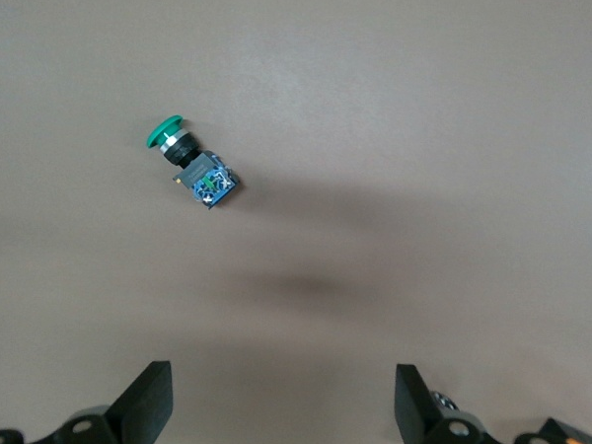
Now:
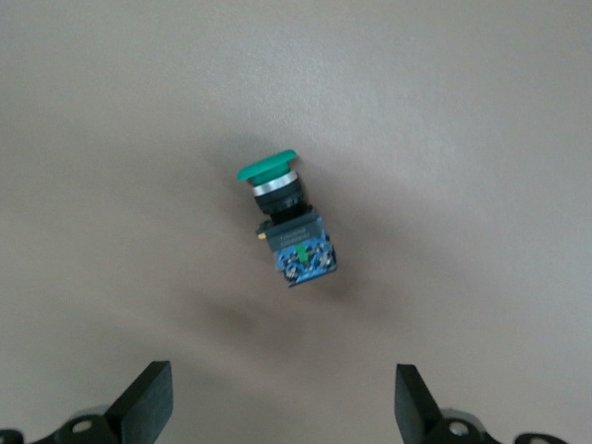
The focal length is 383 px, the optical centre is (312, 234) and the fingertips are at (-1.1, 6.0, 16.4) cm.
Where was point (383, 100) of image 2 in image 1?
[230, 60]
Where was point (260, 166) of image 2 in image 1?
[156, 131]
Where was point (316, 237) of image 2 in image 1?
[213, 168]
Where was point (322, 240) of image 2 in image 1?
[219, 169]
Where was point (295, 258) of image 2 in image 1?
[205, 187]
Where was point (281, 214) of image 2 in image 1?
[184, 160]
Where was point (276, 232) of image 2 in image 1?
[185, 174]
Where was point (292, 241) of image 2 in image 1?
[198, 176]
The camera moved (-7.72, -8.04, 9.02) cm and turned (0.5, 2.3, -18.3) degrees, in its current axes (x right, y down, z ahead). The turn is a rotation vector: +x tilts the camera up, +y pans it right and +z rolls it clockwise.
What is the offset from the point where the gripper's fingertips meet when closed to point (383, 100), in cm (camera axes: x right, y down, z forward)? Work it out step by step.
Match in image 1: (230, 60)
Lens distortion: small
Without the rotation = (230, 60) rotated by (-0.5, -2.3, 18.3) degrees = (273, 43)
Disparity in x = 273 - 383 = -110 px
Pixels from centre = 273 - 312 = -39 px
Depth = (focal length * move right - pixels from centre * move ahead) / disparity = (383 * (-7.72) - (-39) * 9.02) / (-110) = (-2956.76 - (-351.78)) / (-110) = -2604.98 / (-110) = 23.7 cm
Right of the camera = (x - centre x) * depth / focal length = (383 - 312) * 23.7 / 383 = 4.4 cm
Down from the camera = (y - centre y) * depth / focal length = (100 - 234) * 23.7 / 383 = -8.3 cm
Offset = (right, down, depth) - fingertips = (4.4, -8.3, 23.7) - (-1.1, 6.0, 16.4) = (5.5, -14.3, 7.3) cm
Between the fingers? no
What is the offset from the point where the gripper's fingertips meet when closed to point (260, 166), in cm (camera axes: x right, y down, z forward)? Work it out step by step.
Match in image 1: (156, 131)
Lens distortion: small
Without the rotation = (156, 131) rotated by (-0.5, -2.3, 18.3) degrees = (179, 86)
Disparity in x = 179 - 260 = -81 px
Pixels from centre = 179 - 312 = -133 px
Depth = (focal length * move right - pixels from centre * move ahead) / disparity = (383 * (-7.72) - (-133) * 9.02) / (-81) = (-2956.76 - (-1199.66)) / (-81) = -1757.1 / (-81) = 21.7 cm
Right of the camera = (x - centre x) * depth / focal length = (260 - 312) * 21.7 / 383 = -2.9 cm
Down from the camera = (y - centre y) * depth / focal length = (166 - 234) * 21.7 / 383 = -3.9 cm
Offset = (right, down, depth) - fingertips = (-2.9, -3.9, 21.7) - (-1.1, 6.0, 16.4) = (-1.8, -9.9, 5.3) cm
Between the fingers? no
